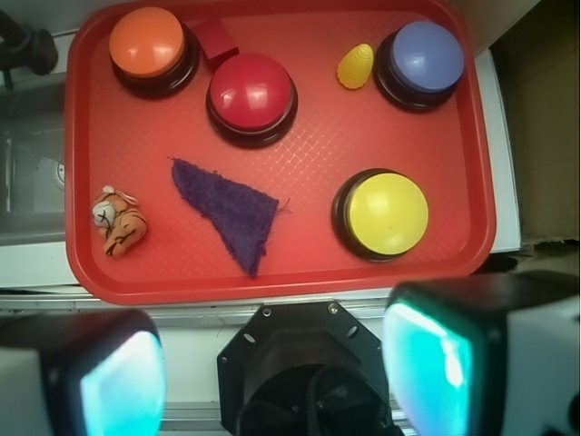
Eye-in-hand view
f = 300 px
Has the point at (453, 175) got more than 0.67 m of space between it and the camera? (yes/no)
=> no
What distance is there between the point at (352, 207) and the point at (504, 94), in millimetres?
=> Looks like 229 mm.
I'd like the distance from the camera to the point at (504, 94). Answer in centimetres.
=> It's about 30.7 cm away.
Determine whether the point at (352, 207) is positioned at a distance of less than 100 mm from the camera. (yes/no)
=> no
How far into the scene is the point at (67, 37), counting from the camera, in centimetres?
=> 30.1 cm from the camera.
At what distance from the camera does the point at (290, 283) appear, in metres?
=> Its depth is about 0.276 m.
